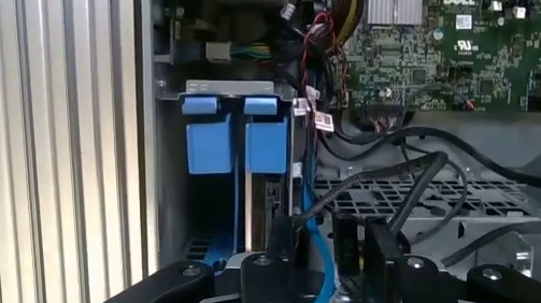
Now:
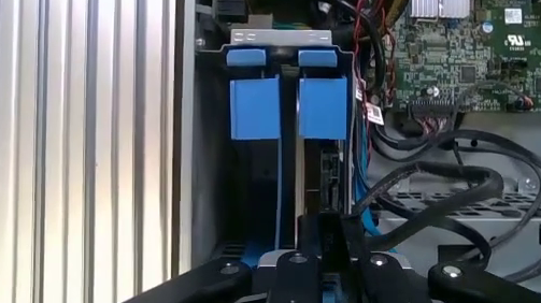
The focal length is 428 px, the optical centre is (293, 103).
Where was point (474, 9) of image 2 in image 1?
[428, 15]
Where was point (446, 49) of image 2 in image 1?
[400, 53]
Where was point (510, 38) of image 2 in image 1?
[459, 43]
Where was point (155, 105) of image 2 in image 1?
[132, 101]
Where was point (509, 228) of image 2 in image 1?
[433, 225]
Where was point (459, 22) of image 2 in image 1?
[413, 27]
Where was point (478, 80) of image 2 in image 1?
[427, 81]
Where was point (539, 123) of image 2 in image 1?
[481, 118]
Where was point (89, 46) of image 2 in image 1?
[67, 46]
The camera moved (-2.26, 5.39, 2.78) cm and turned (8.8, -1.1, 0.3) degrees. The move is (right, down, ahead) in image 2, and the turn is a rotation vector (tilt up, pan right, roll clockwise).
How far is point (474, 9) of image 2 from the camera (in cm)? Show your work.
Same point in image 1: (428, 15)
Lens distortion: small
Without the rotation = (428, 15) rotated by (-8.8, 1.1, -0.3) degrees = (434, 81)
Parallax in y = 81 - 9 = 72 px
Pixels from centre = 81 - 103 = -22 px
Depth = (focal length * move down - pixels from centre * move ahead) / parallax = (428 * 5.39 - (-22) * 2.78) / 72 = (2306.92 - (-61.16)) / 72 = 2368.08 / 72 = 32.9 cm
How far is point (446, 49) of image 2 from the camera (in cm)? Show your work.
Same point in image 1: (400, 53)
Lens distortion: small
Without the rotation = (400, 53) rotated by (-8.8, 1.1, -0.3) degrees = (408, 118)
Parallax in y = 118 - 49 = 69 px
Pixels from centre = 118 - 103 = 15 px
Depth = (focal length * move down - pixels from centre * move ahead) / parallax = (428 * 5.39 - 15 * 2.78) / 69 = (2306.92 - 41.7) / 69 = 2265.22 / 69 = 32.8 cm
